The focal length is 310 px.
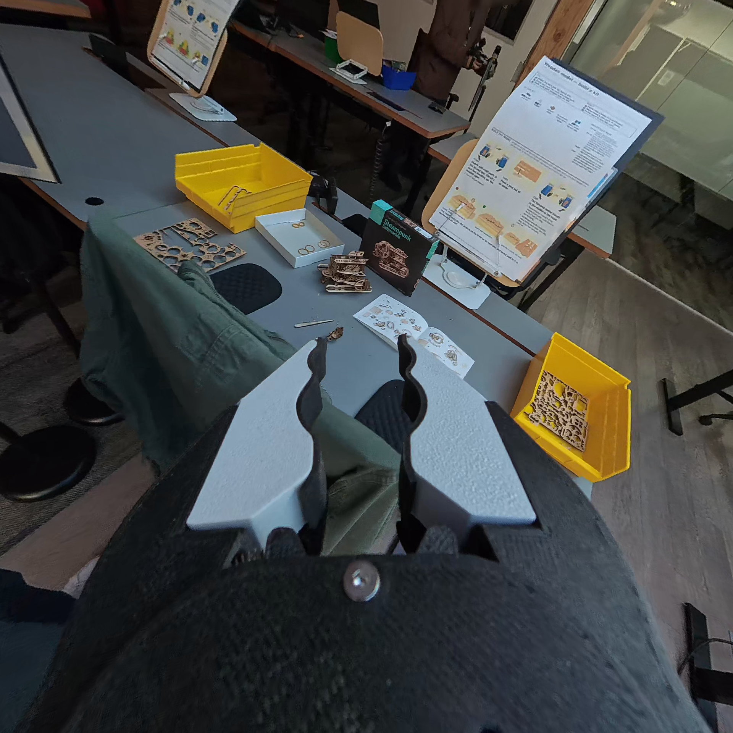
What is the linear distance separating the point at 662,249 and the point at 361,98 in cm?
422.7

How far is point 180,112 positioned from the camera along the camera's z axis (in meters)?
1.143

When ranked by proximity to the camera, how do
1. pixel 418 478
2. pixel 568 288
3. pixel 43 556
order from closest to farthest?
1. pixel 418 478
2. pixel 43 556
3. pixel 568 288

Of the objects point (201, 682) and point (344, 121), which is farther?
point (344, 121)

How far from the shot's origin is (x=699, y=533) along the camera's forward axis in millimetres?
1641

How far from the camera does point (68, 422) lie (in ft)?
3.562

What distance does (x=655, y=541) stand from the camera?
1527 millimetres

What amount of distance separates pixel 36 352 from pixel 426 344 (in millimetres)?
1485

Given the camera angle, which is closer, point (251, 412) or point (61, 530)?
point (251, 412)

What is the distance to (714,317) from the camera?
354.0cm

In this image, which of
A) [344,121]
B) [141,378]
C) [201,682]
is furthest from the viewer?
[344,121]

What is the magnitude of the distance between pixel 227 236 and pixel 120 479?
0.884 m

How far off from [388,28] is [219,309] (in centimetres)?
570.6

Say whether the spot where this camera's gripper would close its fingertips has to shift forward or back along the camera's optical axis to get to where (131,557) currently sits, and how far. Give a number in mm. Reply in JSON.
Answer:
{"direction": "back", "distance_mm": 96}

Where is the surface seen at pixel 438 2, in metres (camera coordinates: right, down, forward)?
(0.524, -2.635, 2.226)

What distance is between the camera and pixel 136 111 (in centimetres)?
105.0

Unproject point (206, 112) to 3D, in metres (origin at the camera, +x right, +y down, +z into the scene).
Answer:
(-0.621, -0.987, 1.195)

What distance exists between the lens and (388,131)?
6.449 feet

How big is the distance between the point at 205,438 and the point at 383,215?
2.612 ft

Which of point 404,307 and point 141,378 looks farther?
point 404,307

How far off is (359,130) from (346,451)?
14.807 feet

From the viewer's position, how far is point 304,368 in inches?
4.33

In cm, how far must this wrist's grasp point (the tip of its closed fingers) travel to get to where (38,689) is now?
47.5

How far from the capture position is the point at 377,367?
68.9 centimetres

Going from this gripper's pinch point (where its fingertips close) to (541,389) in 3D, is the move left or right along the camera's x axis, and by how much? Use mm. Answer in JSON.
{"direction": "right", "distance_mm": 448}

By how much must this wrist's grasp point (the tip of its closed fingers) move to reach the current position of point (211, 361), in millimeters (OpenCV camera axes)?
(-163, 8, 173)

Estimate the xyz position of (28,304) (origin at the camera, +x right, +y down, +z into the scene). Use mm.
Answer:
(-1408, -260, 1281)
